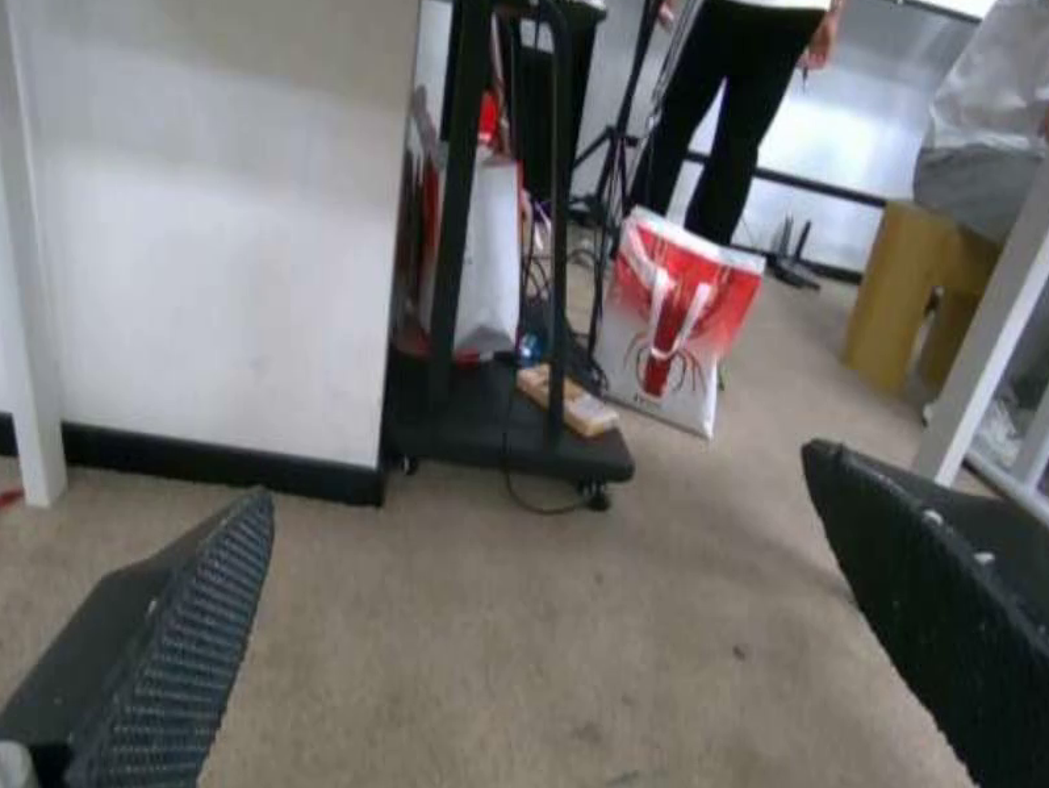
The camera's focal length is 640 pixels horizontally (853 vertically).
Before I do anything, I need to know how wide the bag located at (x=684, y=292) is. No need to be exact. 0.3 m
